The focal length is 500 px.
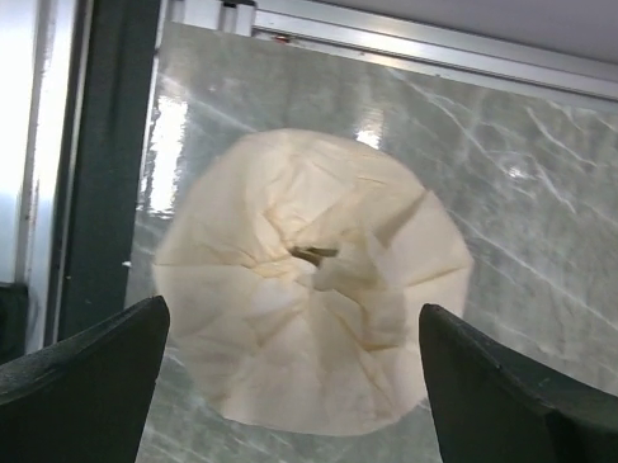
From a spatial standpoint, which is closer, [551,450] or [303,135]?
[551,450]

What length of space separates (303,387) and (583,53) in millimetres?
247

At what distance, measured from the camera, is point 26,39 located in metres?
0.263

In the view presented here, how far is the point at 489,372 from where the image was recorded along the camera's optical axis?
9.1cm

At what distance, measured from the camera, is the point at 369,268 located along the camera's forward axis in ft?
0.545

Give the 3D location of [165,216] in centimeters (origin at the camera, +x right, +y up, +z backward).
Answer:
(-8.1, 0.8, -28.1)

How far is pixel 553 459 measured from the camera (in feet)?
0.215

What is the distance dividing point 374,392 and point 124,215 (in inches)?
7.06

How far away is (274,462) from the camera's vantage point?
0.300 metres

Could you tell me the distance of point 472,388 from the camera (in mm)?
99

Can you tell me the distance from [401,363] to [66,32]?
23.9 cm

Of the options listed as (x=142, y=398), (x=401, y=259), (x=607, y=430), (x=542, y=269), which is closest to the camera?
(x=607, y=430)

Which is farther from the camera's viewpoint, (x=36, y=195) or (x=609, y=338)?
(x=609, y=338)

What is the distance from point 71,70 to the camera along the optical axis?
0.268 metres

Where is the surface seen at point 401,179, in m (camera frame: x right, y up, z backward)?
(0.032, 0.018, -0.172)

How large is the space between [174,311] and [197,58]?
0.519 ft

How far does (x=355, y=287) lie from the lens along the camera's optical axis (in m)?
0.169

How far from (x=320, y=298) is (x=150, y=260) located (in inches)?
5.80

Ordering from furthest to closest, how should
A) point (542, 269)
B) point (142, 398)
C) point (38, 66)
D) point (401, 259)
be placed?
point (542, 269)
point (38, 66)
point (401, 259)
point (142, 398)

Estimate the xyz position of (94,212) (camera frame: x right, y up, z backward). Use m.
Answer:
(-0.121, 0.011, -0.281)

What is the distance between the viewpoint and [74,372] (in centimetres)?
9.3

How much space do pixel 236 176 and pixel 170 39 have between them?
0.463 ft

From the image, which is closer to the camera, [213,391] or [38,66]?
[213,391]
